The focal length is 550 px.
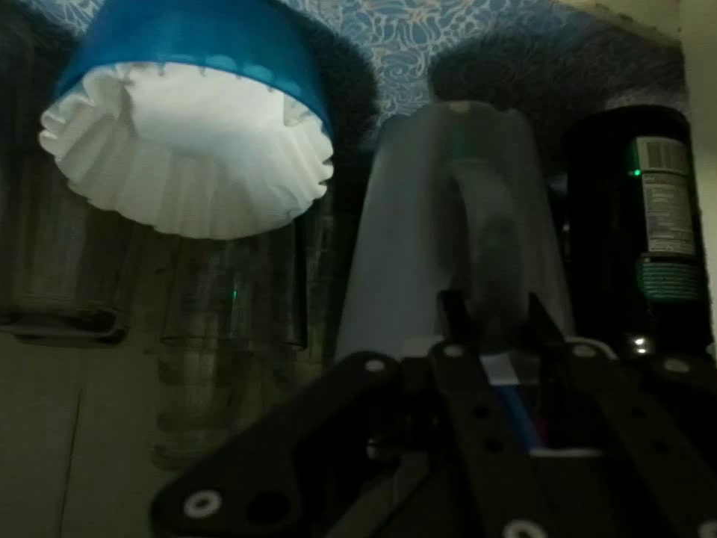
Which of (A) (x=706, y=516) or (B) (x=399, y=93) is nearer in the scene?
(A) (x=706, y=516)

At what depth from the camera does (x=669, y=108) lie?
29.9 centimetres

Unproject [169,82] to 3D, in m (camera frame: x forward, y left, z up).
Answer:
(0.270, 0.091, 0.090)

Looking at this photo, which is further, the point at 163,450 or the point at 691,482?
the point at 163,450

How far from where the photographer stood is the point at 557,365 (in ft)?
0.395

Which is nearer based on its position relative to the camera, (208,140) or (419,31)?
(419,31)

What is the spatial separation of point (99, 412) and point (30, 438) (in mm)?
47

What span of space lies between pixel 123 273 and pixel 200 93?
0.363 feet

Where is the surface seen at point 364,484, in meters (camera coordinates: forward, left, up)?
(0.116, -0.001, -0.046)

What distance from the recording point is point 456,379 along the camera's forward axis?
0.111m

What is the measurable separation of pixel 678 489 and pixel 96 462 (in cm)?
41.3

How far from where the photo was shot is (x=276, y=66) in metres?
0.221

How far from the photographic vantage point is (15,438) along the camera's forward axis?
0.392 metres

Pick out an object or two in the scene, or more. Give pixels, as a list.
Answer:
- handle (491, 209)

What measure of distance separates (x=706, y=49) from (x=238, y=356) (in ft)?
1.074

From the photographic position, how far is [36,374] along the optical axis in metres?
0.401

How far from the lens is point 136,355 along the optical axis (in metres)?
0.401

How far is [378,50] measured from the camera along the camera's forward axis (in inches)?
10.48
